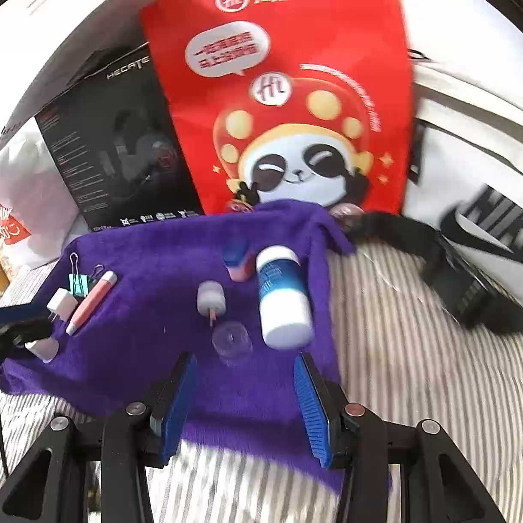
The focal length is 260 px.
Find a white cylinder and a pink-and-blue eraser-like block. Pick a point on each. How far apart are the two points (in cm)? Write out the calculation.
White cylinder: at (211, 298), depth ≈ 20.8 cm
Pink-and-blue eraser-like block: at (238, 261), depth ≈ 22.0 cm
Difference in the image plane ≈ 3.7 cm
Depth difference = 22.0 - 20.8 = 1.2 cm
Straight-line distance = √(difference in the image plane² + depth difference²) = √(3.7² + 1.2²) = 3.9 cm
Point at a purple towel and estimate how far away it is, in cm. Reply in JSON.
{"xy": [154, 364], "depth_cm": 20.1}
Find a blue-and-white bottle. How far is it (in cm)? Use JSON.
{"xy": [283, 296], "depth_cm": 17.8}
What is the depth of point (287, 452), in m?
0.136
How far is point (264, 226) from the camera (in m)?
0.251
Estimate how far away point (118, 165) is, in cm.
27.5
